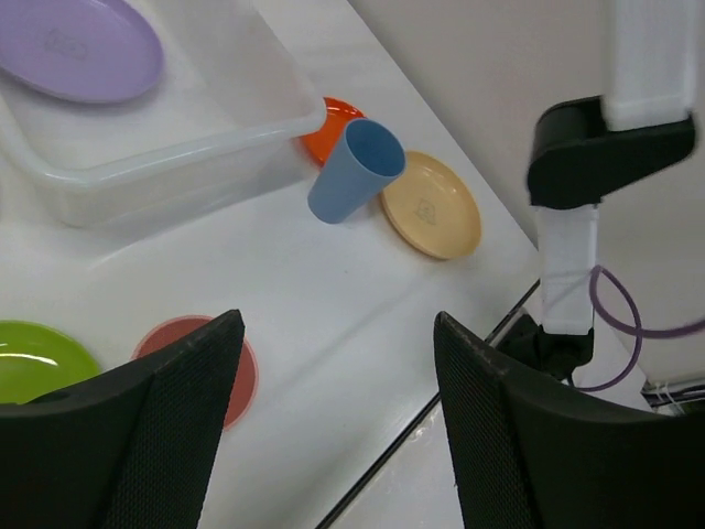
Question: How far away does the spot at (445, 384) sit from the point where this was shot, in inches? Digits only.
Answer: 4.9

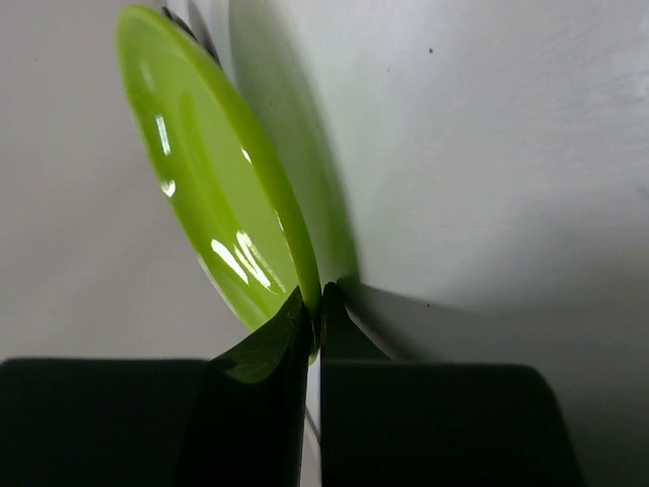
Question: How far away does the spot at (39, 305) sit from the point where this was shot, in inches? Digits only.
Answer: 17.9

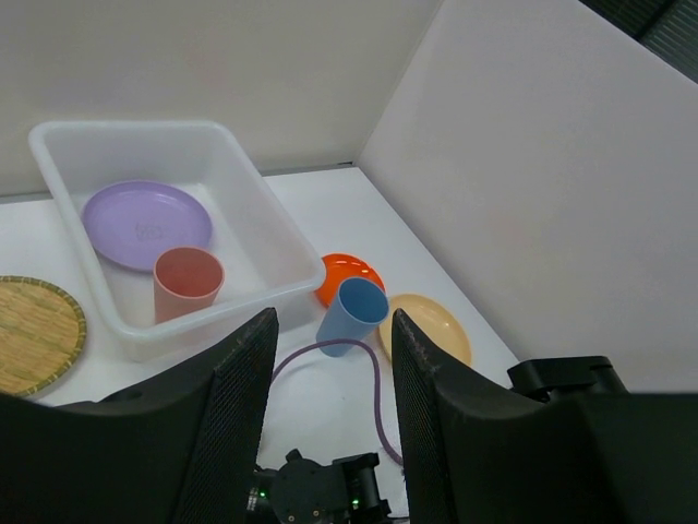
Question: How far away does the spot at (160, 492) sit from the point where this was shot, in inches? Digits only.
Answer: 2.5

